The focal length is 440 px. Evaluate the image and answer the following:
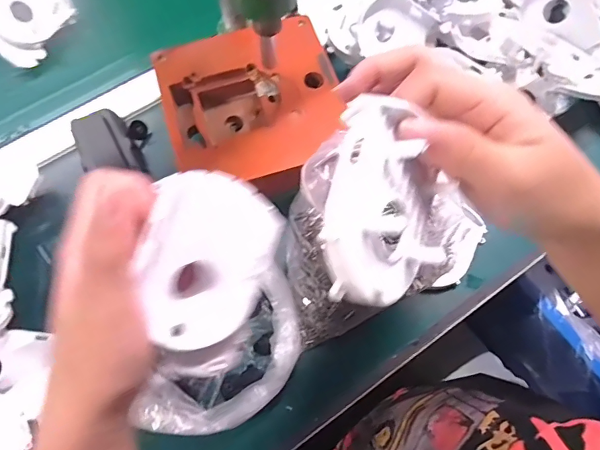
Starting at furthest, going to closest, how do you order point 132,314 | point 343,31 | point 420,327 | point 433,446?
1. point 343,31
2. point 420,327
3. point 433,446
4. point 132,314

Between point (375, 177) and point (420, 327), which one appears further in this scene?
point (420, 327)

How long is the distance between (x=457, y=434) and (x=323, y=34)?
0.38 metres

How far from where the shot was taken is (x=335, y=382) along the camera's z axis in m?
0.37

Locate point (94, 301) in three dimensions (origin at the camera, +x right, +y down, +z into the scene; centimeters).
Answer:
(-8.3, 3.1, 17.6)

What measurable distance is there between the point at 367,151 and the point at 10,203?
350 millimetres

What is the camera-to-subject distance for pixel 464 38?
0.44 metres

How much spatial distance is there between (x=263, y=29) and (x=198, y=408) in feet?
0.93

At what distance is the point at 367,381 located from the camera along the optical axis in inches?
14.56

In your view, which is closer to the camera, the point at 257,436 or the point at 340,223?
the point at 340,223

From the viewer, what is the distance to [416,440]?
1.045 feet

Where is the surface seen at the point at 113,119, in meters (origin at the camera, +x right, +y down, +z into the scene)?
(-0.183, -0.104, 0.429)

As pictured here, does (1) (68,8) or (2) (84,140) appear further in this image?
(1) (68,8)

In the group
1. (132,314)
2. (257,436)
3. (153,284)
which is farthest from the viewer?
(257,436)

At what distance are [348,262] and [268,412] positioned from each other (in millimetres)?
231

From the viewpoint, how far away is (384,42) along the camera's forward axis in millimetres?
438

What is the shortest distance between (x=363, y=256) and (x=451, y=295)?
0.24 meters

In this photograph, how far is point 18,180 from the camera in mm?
401

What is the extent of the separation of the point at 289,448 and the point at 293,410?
0.099 ft

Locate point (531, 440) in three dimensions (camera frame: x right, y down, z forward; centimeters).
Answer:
(11.8, 11.0, 22.3)

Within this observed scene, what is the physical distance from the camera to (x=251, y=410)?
332 millimetres

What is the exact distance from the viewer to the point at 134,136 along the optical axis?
0.44 m

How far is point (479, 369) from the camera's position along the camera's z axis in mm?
567
